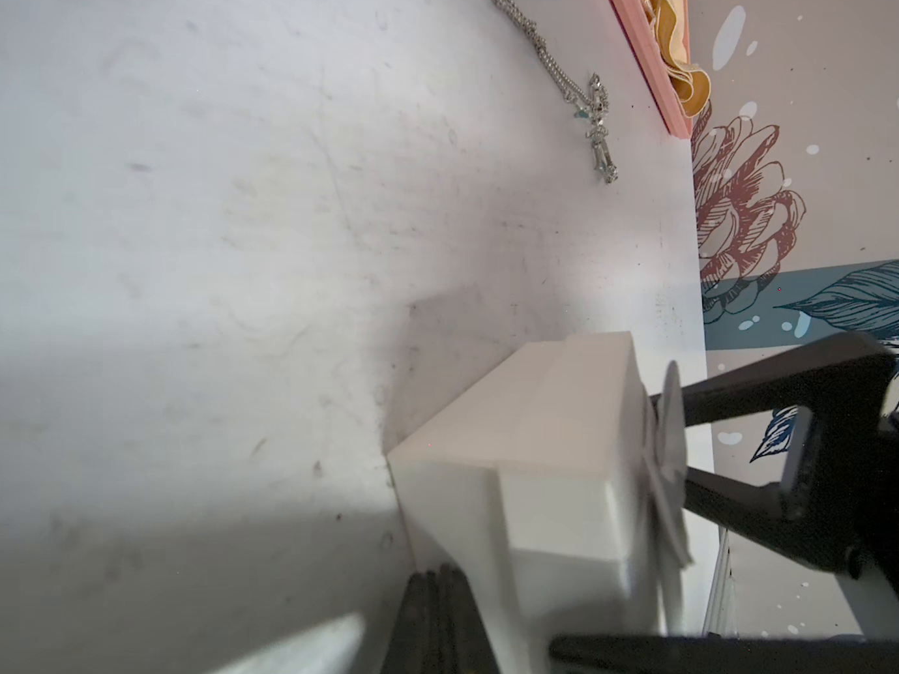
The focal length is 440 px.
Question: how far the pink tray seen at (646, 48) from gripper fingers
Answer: Around 13.3 in to the pink tray seen at (646, 48).

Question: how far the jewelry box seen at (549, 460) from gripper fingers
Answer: Around 1.6 in to the jewelry box seen at (549, 460).

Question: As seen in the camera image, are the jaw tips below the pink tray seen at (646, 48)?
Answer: Yes.

